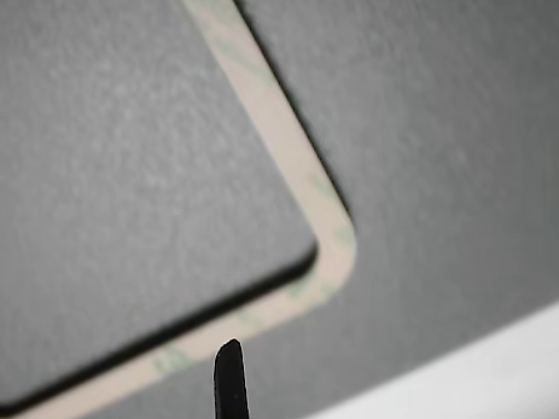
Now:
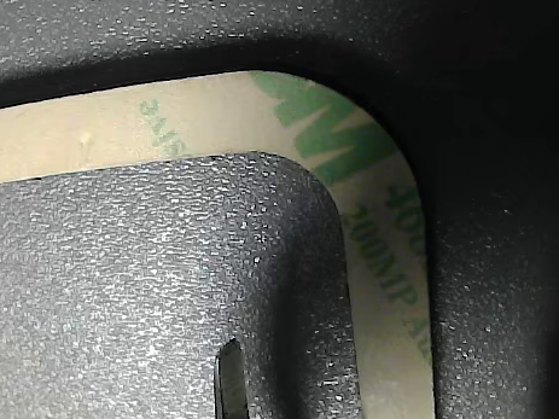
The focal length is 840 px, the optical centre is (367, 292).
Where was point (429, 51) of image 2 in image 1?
out of view
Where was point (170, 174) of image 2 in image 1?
out of view
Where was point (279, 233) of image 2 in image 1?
out of view
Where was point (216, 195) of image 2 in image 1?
out of view
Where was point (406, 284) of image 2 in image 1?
out of view
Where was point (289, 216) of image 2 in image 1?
out of view
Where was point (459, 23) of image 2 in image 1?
out of view
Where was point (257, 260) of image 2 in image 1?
out of view
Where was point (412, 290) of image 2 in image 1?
out of view
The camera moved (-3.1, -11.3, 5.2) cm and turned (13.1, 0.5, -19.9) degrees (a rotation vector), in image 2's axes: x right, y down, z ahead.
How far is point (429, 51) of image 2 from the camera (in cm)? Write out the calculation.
Match in image 1: out of view, so can't triangulate
Depth ≈ 10.8 cm
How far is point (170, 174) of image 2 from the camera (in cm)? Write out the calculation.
Match in image 1: out of view, so can't triangulate
Depth ≈ 11.7 cm
